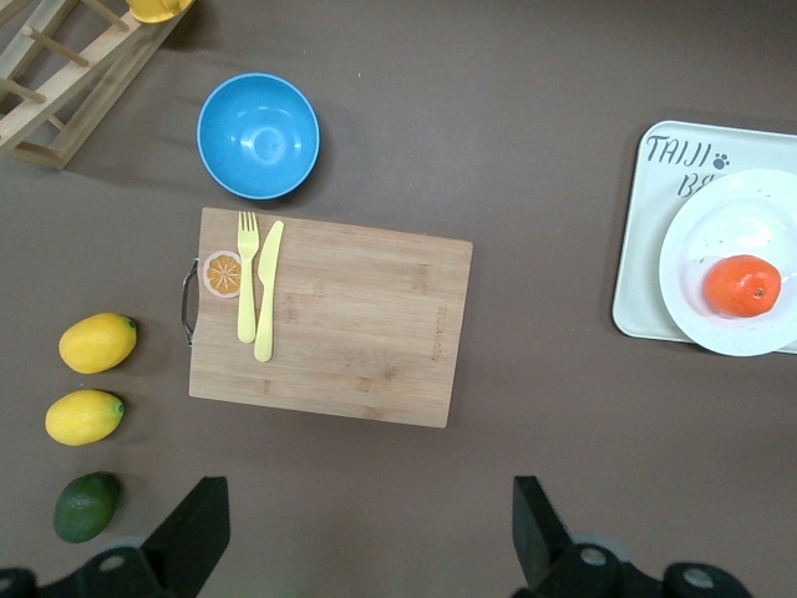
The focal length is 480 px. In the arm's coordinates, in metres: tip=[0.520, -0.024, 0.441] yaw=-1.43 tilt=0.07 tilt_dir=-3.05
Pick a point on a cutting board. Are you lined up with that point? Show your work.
Cutting board: pixel (369, 299)
Going straight down, the gripper lands at: (395, 297)
Offset right in the picture ≈ -0.033 m
Offset up in the picture ≈ -0.001 m
Picture right, in the arm's axes = (cos(yaw), sin(yaw)) = (cos(-1.43), sin(-1.43)) = (0.140, -0.990)
Picture up, in the arm's axes = (-sin(yaw), cos(yaw)) = (0.990, 0.140)
Move = offset right · picture right + offset up · picture up = -0.033 · (0.140, -0.990) + (-0.001) · (0.990, 0.140) = (-0.006, 0.033) m
New position = tip + move = (0.520, -0.024) + (-0.006, 0.033) = (0.514, 0.009) m
Distance to move = √((-0.006)² + 0.033²) = 0.034 m
Lined up (within 0.02 m)? 0.034 ≥ 0.02, so no
